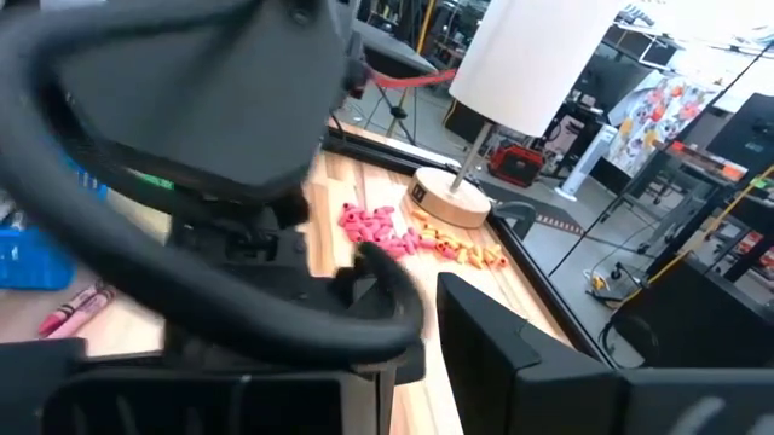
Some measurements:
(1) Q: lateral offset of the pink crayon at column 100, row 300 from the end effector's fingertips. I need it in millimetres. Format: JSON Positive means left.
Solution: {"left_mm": 206}
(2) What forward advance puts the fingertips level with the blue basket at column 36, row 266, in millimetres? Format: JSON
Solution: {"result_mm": 131}
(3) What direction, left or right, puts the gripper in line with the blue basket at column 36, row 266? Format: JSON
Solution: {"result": "left"}
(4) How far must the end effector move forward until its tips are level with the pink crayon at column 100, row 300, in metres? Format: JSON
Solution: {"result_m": 0.134}
